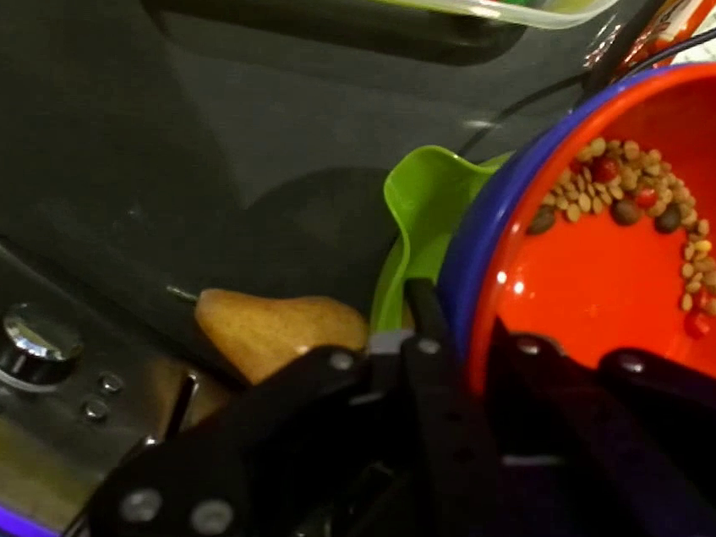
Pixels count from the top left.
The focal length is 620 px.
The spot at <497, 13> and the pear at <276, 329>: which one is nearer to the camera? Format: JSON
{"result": "spot at <497, 13>"}

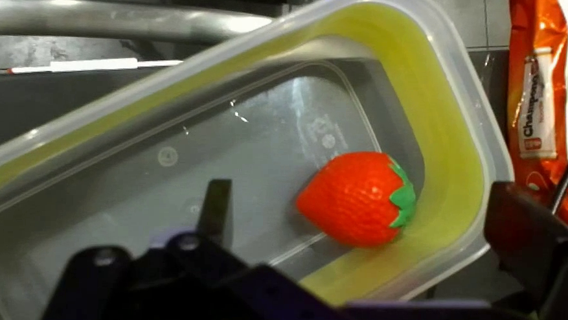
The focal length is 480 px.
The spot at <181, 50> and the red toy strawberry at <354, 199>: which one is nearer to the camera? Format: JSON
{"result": "red toy strawberry at <354, 199>"}

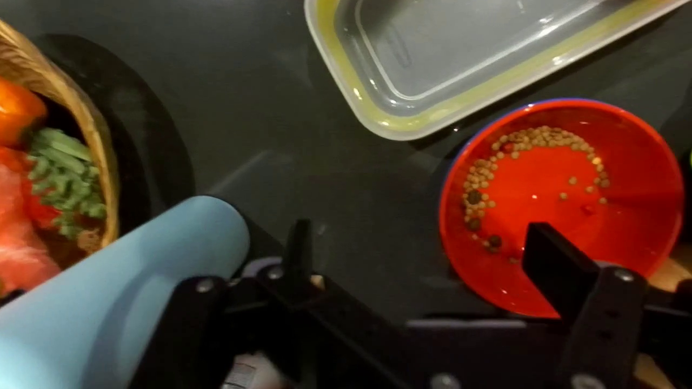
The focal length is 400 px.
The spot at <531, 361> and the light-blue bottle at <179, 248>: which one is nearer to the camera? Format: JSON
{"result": "spot at <531, 361>"}

